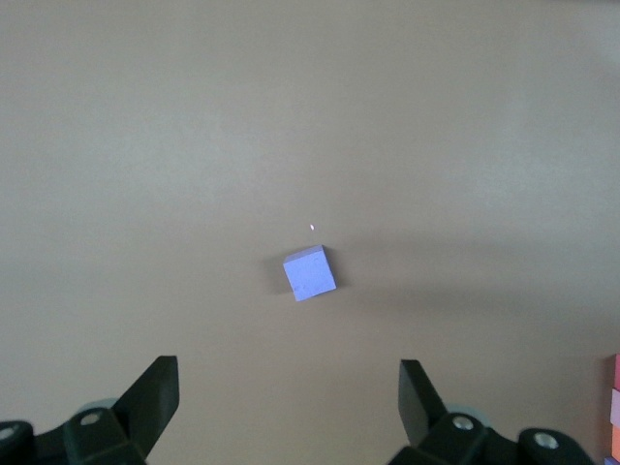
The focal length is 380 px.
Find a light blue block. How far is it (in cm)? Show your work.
Location: (306, 266)
Edges: (289, 280), (328, 266)
Size in the image = sqrt((328 - 289)**2 + (280 - 266)**2) = 41 px
Actual size ~ 6.1 cm
Depth = focal length * actual size / size in the image = 380 * 6.1 / 41 = 56.5 cm
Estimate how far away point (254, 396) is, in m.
0.629
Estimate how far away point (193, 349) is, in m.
0.621
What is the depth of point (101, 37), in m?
0.568
